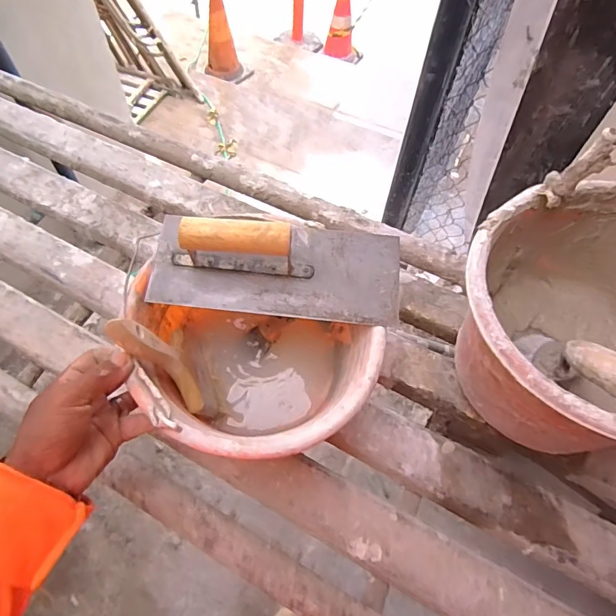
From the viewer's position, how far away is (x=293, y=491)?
0.525 m

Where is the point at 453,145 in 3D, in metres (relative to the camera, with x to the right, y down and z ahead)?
(0.480, -0.549, 1.549)

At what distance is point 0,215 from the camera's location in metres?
0.666

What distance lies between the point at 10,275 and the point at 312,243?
126.1 centimetres

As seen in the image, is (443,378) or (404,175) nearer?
(443,378)

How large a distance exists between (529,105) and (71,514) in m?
1.372

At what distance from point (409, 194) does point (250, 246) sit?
140.0 cm

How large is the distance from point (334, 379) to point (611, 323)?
0.345m

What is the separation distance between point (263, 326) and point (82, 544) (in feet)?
3.646

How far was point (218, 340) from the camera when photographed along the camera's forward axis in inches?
21.88

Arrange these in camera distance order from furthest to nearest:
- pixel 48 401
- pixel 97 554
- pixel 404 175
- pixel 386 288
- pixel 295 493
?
pixel 404 175 > pixel 97 554 > pixel 295 493 > pixel 386 288 > pixel 48 401

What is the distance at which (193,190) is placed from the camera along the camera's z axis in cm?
70.9

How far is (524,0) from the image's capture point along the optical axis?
1.046 meters

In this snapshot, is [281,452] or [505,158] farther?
[505,158]

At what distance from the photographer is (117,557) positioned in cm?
127.6

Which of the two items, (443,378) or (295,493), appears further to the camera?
(443,378)

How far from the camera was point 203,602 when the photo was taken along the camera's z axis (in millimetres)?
1230

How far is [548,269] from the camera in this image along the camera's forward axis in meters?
0.585

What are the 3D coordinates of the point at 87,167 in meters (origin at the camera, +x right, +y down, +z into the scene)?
(-0.368, -0.236, 0.727)

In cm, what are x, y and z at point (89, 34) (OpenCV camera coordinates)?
(-63.2, -78.9, 122.8)

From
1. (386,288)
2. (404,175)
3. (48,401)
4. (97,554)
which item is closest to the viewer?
(48,401)

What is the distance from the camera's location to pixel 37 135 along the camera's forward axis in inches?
29.62

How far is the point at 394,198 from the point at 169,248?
138.8 cm
